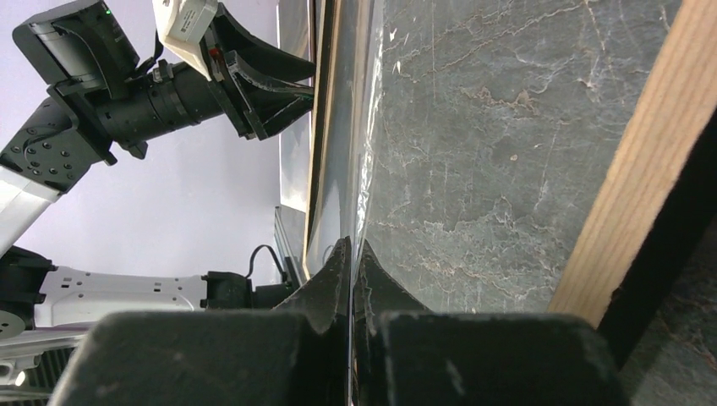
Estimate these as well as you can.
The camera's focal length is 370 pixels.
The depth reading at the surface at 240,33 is 33.8 centimeters.
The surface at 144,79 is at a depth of 32.8 centimeters.
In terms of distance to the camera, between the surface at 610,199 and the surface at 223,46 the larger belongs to the surface at 223,46.
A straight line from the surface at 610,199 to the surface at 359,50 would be 25.6 centimeters long.
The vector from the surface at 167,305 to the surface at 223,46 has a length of 37.1 centimeters.
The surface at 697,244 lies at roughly 8.8 centimeters from the camera.
